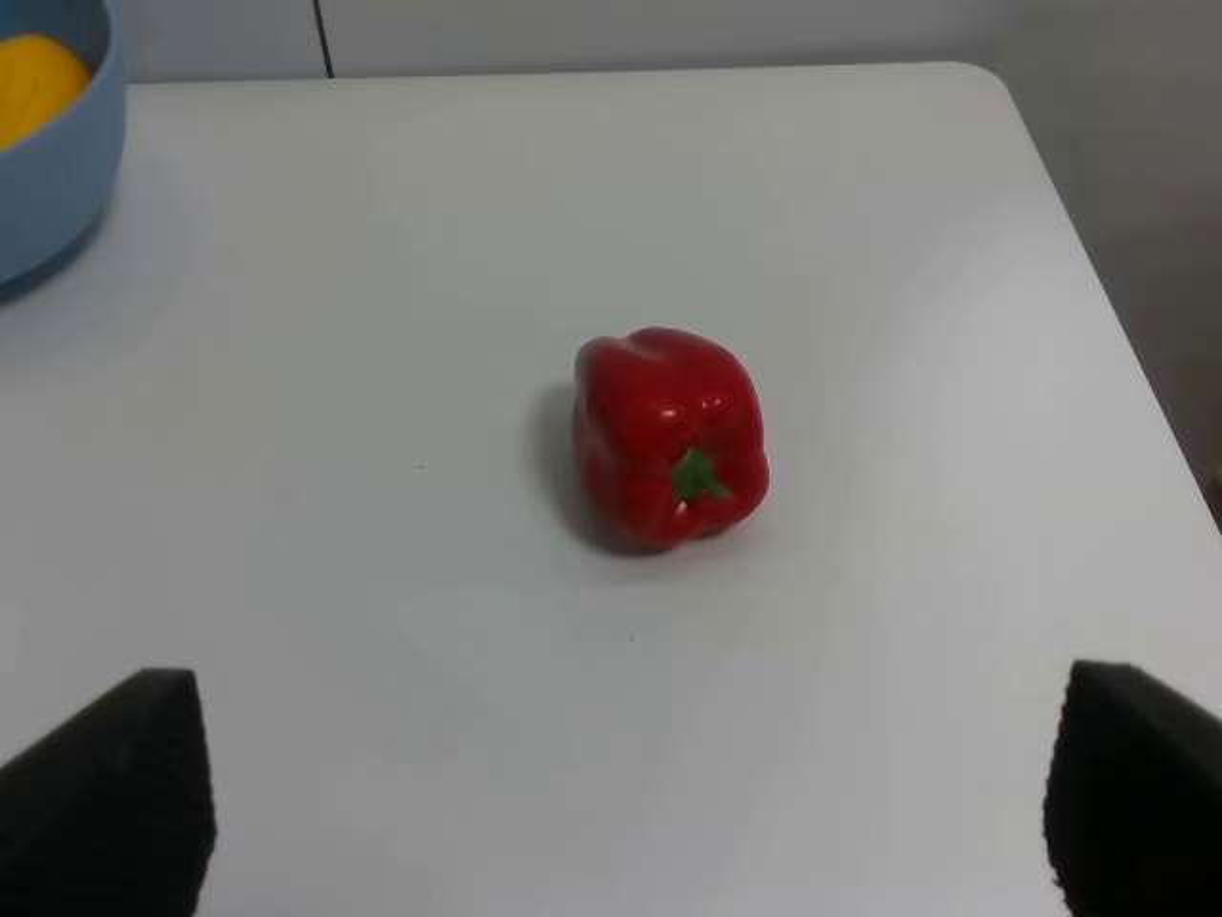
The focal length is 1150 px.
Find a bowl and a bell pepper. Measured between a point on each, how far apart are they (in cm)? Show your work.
Bowl: at (56, 182), depth ≈ 48.9 cm
Bell pepper: at (667, 436), depth ≈ 41.8 cm
Offset in the image plane ≈ 27.6 cm
Depth offset = 48.9 − 41.8 = 7.1 cm
Distance = √(offset in the image plane² + depth offset²) = √(27.6² + 7.1²) = 28.5 cm
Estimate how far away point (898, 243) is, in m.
0.581
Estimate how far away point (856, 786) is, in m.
0.395
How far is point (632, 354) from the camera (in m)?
0.444
